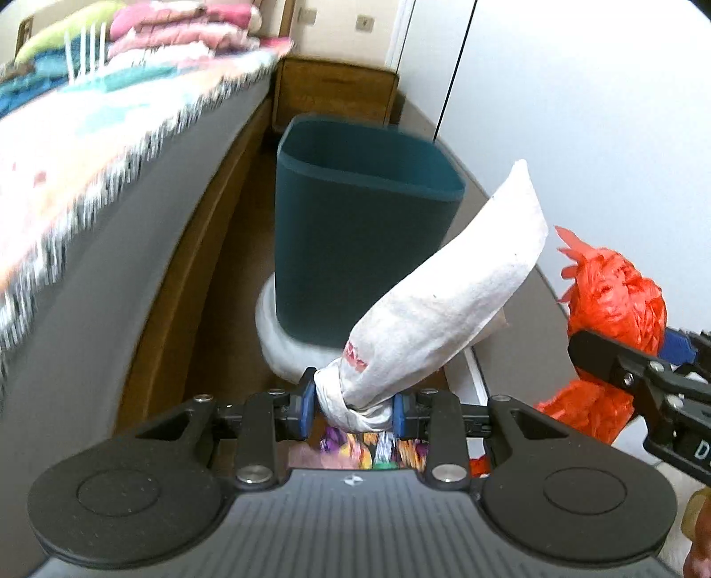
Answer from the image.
Which one is closer to the lens, the dark teal plastic bin @ 356,249 or the white paper bag @ 449,303, in this image?

white paper bag

Which of the two, the spot at pixel 354,259 or the grey-sided bed @ 111,249, is further from the camera?

spot at pixel 354,259

what depth is the spot at pixel 443,17 at
(Unit: cm) Roughly is fine. Digits only.

76

what depth is the spot at pixel 509,55 at
(Unit: cm) Roughly is fine. Digits only.

49

